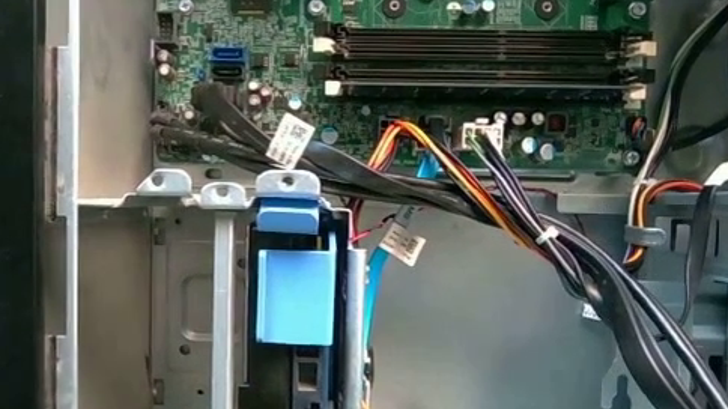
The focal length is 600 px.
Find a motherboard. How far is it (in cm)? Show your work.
Location: (461, 0)
Opposite edges: (158, 20), (649, 20)
Size in pixels = 649 − 158 = 491 px
Actual size ≈ 24.1 cm
Distance = focal length × actual size / size in pixels = 600 × 24.1 / 491 = 29.5 cm
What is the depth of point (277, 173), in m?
0.162
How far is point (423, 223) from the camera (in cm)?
31.9
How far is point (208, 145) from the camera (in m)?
0.251
